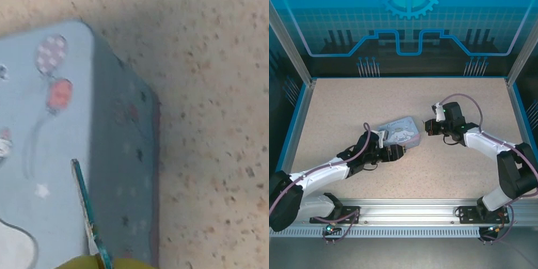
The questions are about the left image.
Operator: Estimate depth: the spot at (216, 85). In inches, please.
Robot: 8.5 in
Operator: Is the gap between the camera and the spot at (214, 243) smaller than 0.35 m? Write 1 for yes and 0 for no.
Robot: 1
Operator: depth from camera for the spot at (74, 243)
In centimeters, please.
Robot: 14.1 cm
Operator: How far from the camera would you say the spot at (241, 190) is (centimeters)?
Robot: 19.7 cm
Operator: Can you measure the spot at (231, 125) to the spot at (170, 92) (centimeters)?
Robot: 3.8 cm
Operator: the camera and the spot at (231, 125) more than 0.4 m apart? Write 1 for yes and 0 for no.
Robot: 0
